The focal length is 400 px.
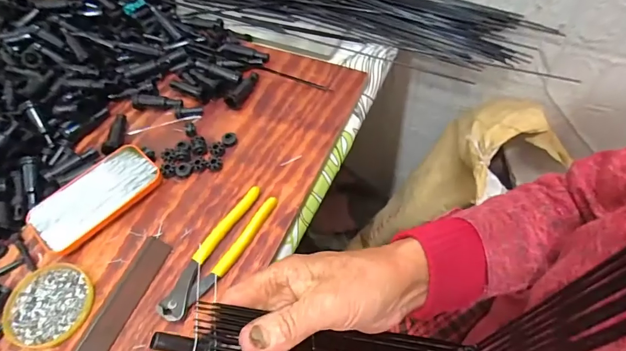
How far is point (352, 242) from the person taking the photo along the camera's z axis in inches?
46.68

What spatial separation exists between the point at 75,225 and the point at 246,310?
307 mm

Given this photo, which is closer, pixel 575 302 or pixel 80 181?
pixel 575 302

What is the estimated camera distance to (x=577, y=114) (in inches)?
28.99

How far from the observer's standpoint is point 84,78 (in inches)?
22.49

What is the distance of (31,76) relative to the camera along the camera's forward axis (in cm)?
56.5

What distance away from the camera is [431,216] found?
75.7 centimetres

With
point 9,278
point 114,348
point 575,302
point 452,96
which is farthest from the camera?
point 452,96

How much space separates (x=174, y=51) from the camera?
0.619m

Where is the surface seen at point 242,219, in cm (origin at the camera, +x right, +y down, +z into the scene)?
(-8.0, 5.0, 45.5)

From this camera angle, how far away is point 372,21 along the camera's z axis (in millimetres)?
645

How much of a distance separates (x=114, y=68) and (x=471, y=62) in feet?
1.795

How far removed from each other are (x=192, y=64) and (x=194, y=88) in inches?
2.17

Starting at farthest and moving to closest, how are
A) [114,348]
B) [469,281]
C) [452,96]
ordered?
[452,96]
[114,348]
[469,281]

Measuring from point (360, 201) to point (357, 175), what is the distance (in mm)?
89

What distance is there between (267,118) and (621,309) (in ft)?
1.423

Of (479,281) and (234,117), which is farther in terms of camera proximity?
(234,117)

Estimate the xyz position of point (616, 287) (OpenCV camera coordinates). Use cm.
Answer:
(16.1, 6.0, 20.8)

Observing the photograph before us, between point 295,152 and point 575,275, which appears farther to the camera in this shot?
point 295,152

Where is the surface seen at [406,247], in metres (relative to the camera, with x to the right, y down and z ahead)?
(0.066, 0.051, 0.281)

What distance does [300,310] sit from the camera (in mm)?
245

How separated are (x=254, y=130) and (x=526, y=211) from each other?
34.4 centimetres

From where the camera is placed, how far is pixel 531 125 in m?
0.601
